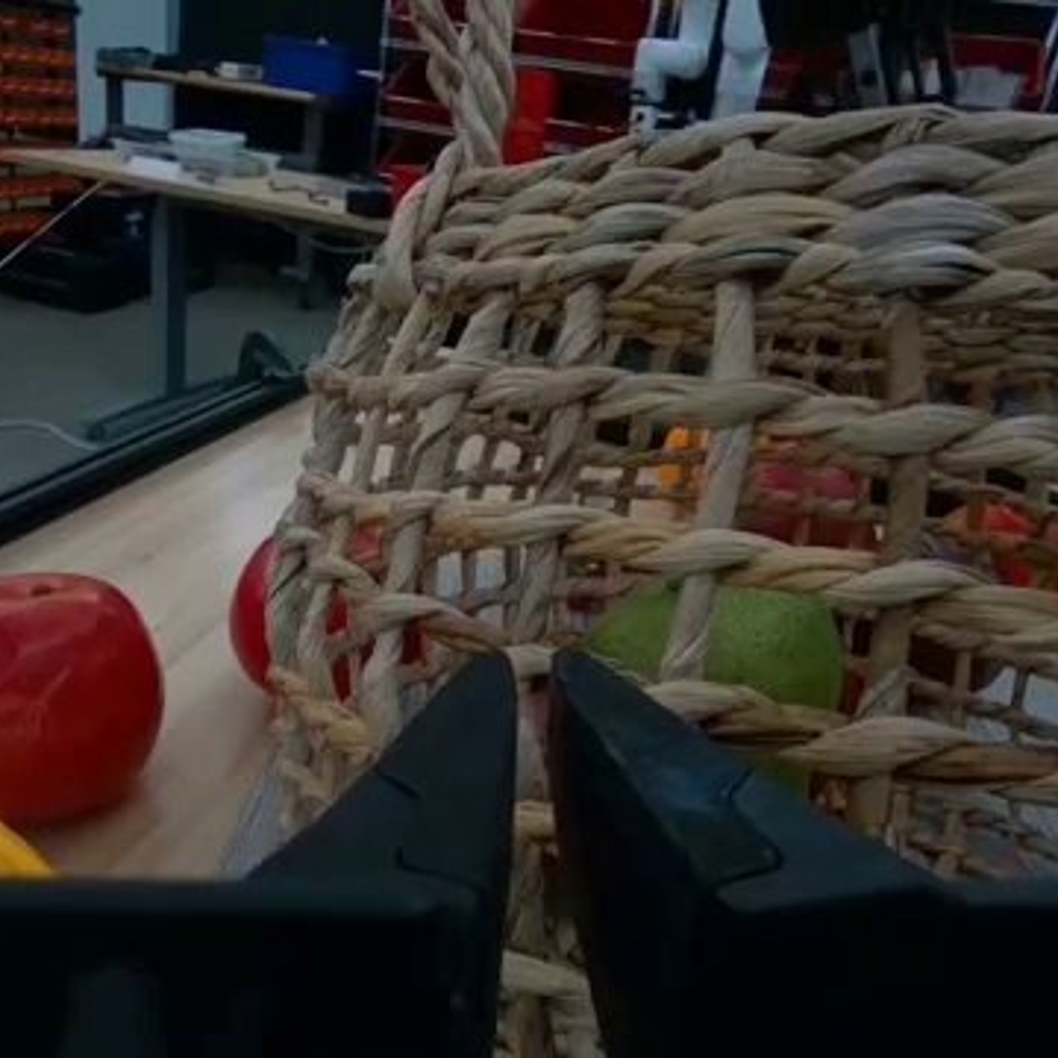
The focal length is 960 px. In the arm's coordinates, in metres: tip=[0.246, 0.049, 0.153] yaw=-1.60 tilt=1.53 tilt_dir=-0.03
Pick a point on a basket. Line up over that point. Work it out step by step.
Basket: at (706, 289)
Going straight down, the gripper lands: below the picture
Gap right in the picture: about 0.021 m
Gap up in the picture: about 0.054 m
Picture right, in the arm's axes = (cos(yaw), sin(yaw)) = (cos(-1.60), sin(-1.60)) = (-0.029, -1.000)
Picture up, in the arm's axes = (-sin(yaw), cos(yaw)) = (1.000, -0.029)
Move = gap right * picture right + gap up * picture up = 0.021 * (-0.029, -1.000) + 0.054 * (1.000, -0.029) = (0.053, -0.023) m
New position = tip + move = (0.246, 0.049) + (0.053, -0.023) = (0.299, 0.026) m
Length of the move = sqrt(0.053^2 + (-0.023)^2) = 0.058 m
Already lined up (within 0.02 m)? 0.058 >= 0.02, so no
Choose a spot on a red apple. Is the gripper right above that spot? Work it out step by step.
Red apple: at (33, 680)
Going straight down, the gripper lands: below the picture
Gap right in the picture: about -0.128 m
Gap up in the picture: about 0.158 m
Picture right, in the arm's axes = (cos(yaw), sin(yaw)) = (cos(-1.60), sin(-1.60)) = (-0.029, -1.000)
Picture up, in the arm's axes = (-sin(yaw), cos(yaw)) = (1.000, -0.029)
Move = gap right * picture right + gap up * picture up = -0.128 * (-0.029, -1.000) + 0.158 * (1.000, -0.029) = (0.162, 0.123) m
New position = tip + move = (0.246, 0.049) + (0.162, 0.123) = (0.408, 0.172) m
Length of the move = sqrt(0.162^2 + 0.123^2) = 0.203 m
Lined up (within 0.02 m)? 0.203 >= 0.02, so no
